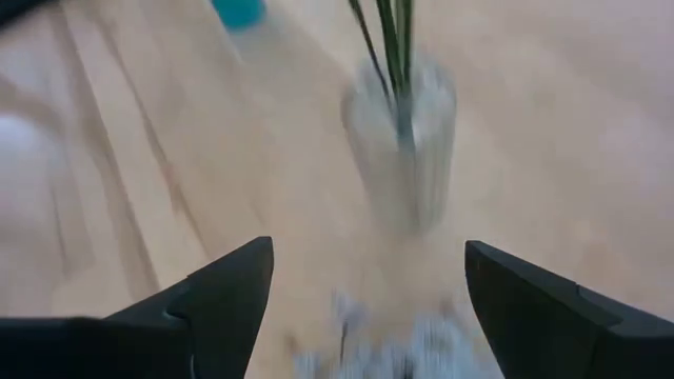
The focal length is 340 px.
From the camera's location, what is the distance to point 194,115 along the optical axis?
0.343 m

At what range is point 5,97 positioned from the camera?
16.82 inches

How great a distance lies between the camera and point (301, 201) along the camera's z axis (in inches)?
10.94

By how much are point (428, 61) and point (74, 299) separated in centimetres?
37.1

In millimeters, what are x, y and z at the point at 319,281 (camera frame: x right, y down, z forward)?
(-14, 66, 248)

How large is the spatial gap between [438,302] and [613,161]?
16.0 centimetres

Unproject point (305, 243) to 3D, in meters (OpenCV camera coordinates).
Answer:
(-0.025, 0.040, 0.262)

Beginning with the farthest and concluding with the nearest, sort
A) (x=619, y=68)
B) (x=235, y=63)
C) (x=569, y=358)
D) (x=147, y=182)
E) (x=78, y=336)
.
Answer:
1. (x=235, y=63)
2. (x=147, y=182)
3. (x=619, y=68)
4. (x=569, y=358)
5. (x=78, y=336)

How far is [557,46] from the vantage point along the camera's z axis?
0.286 m

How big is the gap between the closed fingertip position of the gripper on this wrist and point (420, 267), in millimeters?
141

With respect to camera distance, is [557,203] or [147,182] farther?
[147,182]

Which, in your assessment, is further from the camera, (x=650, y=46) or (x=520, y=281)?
(x=650, y=46)

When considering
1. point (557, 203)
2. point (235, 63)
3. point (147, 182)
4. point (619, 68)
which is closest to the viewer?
point (557, 203)

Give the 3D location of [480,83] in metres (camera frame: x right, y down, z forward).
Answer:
(0.121, -0.092, 0.288)

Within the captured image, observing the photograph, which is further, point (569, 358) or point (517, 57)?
point (517, 57)

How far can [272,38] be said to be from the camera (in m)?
0.365

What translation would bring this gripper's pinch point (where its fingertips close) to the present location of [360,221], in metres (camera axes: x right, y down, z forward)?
(0.006, 0.005, 0.151)

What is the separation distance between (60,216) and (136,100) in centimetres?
14.0

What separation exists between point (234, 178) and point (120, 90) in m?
0.206

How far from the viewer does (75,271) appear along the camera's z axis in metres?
0.296

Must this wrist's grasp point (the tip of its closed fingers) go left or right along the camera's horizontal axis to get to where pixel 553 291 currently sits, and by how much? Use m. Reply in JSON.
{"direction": "right", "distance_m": 0.034}

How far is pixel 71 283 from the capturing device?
291 millimetres

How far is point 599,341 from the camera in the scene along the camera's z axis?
0.058 meters

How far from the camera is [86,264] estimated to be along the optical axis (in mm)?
296

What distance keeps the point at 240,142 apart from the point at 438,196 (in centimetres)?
18.5

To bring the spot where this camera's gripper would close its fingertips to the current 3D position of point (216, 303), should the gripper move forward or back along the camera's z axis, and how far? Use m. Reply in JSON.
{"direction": "back", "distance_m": 0.042}

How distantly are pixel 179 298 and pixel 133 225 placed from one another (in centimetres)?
28.3
